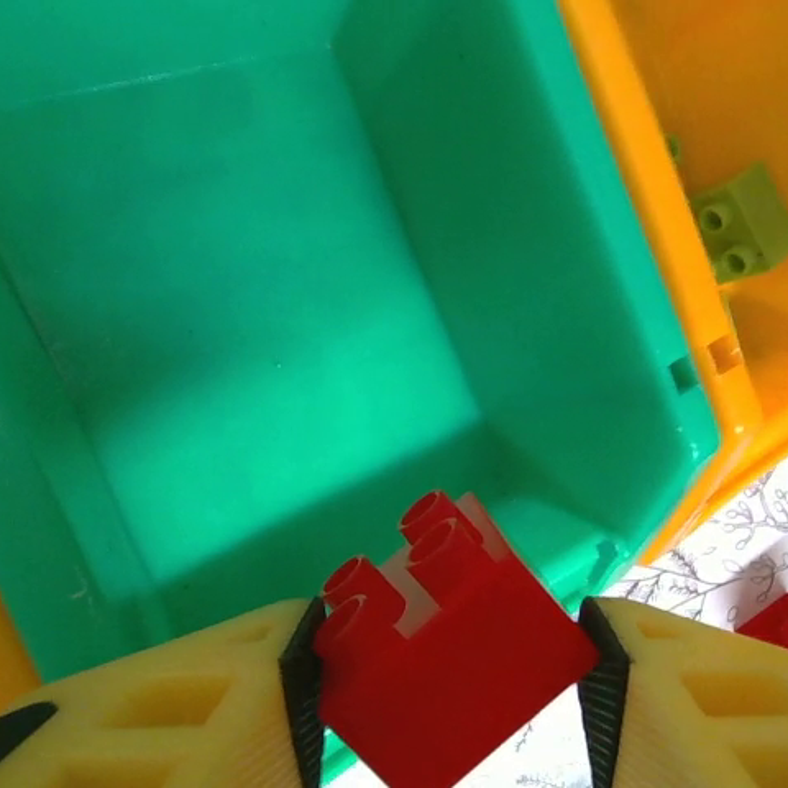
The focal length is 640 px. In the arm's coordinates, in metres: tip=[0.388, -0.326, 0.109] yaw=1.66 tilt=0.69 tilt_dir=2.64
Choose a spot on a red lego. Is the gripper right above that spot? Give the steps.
Red lego: pixel (444, 644)
Spot straight below the gripper: (452, 629)
Gap right in the picture ≈ -0.006 m
Gap up in the picture ≈ 0.002 m
Picture right, in the arm's axes = (cos(yaw), sin(yaw)) = (cos(1.66), sin(1.66)) = (-0.089, 0.996)
Picture up, in the arm's axes = (-sin(yaw), cos(yaw)) = (-0.996, -0.089)
Move = gap right · picture right + gap up · picture up = -0.006 · (-0.089, 0.996) + 0.002 · (-0.996, -0.089) = (-0.001, -0.006) m
New position = tip + move = (0.388, -0.326) + (-0.001, -0.006) = (0.387, -0.332) m
Distance to move = √((-0.001)² + (-0.006)²) = 0.006 m
Lined up (within 0.02 m)? 0.006 < 0.02, so yes
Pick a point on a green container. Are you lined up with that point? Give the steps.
Green container: pixel (268, 271)
Spot straight below the gripper: (452, 629)
Gap right in the picture ≈ -0.014 m
Gap up in the picture ≈ 0.077 m
Picture right, in the arm's axes = (cos(yaw), sin(yaw)) = (cos(1.66), sin(1.66)) = (-0.089, 0.996)
Picture up, in the arm's axes = (-sin(yaw), cos(yaw)) = (-0.996, -0.089)
Move = gap right · picture right + gap up · picture up = -0.014 · (-0.089, 0.996) + 0.077 · (-0.996, -0.089) = (-0.075, -0.021) m
New position = tip + move = (0.388, -0.326) + (-0.075, -0.021) = (0.313, -0.347) m
Distance to move = √((-0.075)² + (-0.021)²) = 0.078 m
Lined up (within 0.02 m)? 0.078 ≥ 0.02, so no
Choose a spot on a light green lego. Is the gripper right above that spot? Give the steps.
Light green lego: pixel (751, 233)
Spot straight below the gripper: (452, 629)
Gap right in the picture ≈ 0.130 m
Gap up in the picture ≈ 0.095 m
Picture right, in the arm's axes = (cos(yaw), sin(yaw)) = (cos(1.66), sin(1.66)) = (-0.089, 0.996)
Picture up, in the arm's axes = (-sin(yaw), cos(yaw)) = (-0.996, -0.089)
Move = gap right · picture right + gap up · picture up = 0.130 · (-0.089, 0.996) + 0.095 · (-0.996, -0.089) = (-0.106, 0.121) m
New position = tip + move = (0.388, -0.326) + (-0.106, 0.121) = (0.282, -0.205) m
Distance to move = √((-0.106)² + 0.121²) = 0.161 m
Lined up (within 0.02 m)? 0.161 ≥ 0.02, so no
